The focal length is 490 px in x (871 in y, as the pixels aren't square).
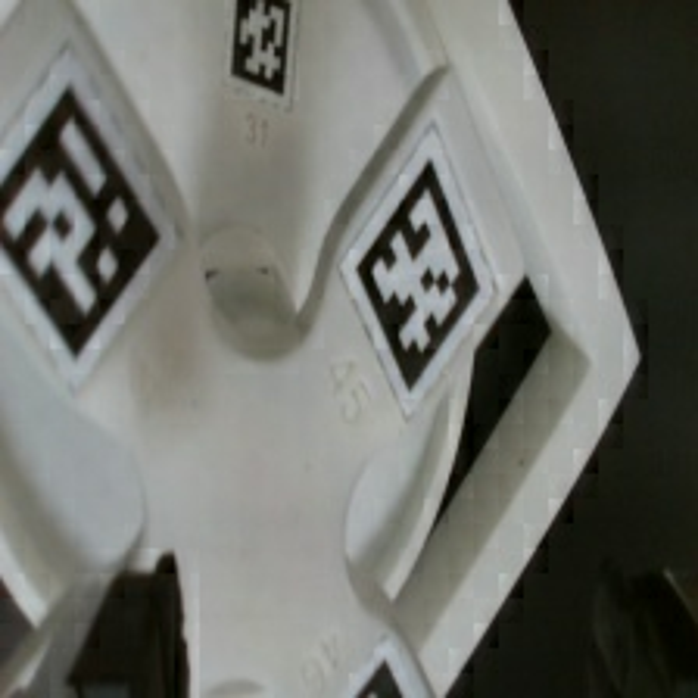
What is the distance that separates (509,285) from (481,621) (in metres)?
0.14

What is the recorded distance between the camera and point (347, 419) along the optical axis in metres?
0.10

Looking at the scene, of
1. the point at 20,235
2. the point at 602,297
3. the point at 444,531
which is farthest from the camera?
the point at 444,531

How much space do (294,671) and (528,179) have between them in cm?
14.2

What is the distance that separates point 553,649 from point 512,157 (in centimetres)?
16.7

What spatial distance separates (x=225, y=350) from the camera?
8.9 cm

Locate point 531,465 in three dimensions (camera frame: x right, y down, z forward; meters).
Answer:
(0.077, 0.030, 0.215)

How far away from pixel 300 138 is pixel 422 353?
10.9 centimetres

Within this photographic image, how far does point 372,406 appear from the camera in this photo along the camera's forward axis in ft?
0.32

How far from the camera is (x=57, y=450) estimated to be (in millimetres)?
187

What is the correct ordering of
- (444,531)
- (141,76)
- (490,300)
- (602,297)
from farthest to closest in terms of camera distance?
(444,531) > (602,297) > (141,76) > (490,300)

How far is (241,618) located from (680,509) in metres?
0.28

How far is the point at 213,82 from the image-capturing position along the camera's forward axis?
0.596 feet

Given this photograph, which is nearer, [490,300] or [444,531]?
[490,300]

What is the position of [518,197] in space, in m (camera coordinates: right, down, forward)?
(0.066, -0.033, 0.198)

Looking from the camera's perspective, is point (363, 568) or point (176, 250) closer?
point (176, 250)

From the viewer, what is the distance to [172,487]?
9.0 centimetres

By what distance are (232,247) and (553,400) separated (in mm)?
143

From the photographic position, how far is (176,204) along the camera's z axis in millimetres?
85

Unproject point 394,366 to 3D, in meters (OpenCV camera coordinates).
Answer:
(0.008, 0.003, 0.099)

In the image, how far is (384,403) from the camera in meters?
0.10

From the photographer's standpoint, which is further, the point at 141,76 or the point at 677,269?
the point at 677,269

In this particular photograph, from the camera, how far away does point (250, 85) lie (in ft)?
0.61
